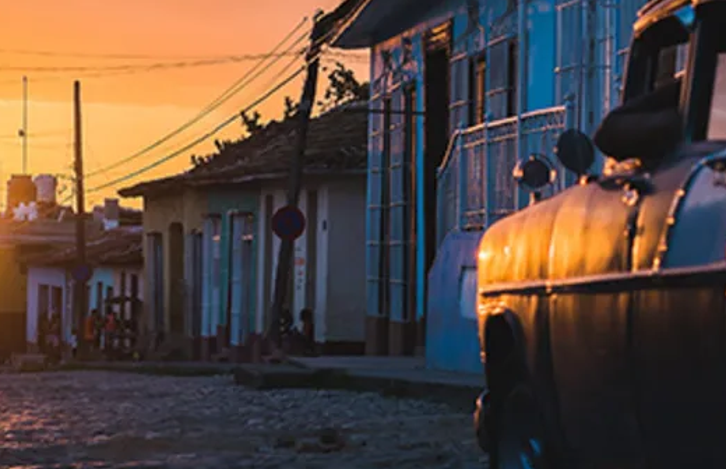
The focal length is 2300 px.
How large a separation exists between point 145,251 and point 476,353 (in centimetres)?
4283

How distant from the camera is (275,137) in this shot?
53533 millimetres

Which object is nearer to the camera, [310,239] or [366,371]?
[366,371]

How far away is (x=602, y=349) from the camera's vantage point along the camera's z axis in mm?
6318

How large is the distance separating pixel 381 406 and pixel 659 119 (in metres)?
12.6

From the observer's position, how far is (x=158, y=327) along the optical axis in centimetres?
6008

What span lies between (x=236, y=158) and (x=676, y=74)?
47096 millimetres

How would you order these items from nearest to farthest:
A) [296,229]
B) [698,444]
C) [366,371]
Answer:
[698,444] < [366,371] < [296,229]

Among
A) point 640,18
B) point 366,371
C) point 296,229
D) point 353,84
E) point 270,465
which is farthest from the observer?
point 353,84

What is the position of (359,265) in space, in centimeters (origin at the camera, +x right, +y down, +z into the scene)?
(-6, 59, 4366)

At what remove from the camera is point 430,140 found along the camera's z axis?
104 ft

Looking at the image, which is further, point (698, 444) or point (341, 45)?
point (341, 45)

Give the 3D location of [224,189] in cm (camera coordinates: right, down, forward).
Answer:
(-312, -103, 5209)

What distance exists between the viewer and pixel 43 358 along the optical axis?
64.2 meters

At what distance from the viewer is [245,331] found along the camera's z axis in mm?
50523

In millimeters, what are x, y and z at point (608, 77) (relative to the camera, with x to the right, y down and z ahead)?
(2239, -1435, 20921)

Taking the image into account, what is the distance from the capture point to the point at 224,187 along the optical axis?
51867 millimetres

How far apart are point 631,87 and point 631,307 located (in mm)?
1220

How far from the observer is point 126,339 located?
62.1m

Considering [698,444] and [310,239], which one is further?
[310,239]

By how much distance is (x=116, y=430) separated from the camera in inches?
621

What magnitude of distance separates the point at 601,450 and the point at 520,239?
115 centimetres

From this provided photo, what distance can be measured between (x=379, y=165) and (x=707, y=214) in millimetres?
29477
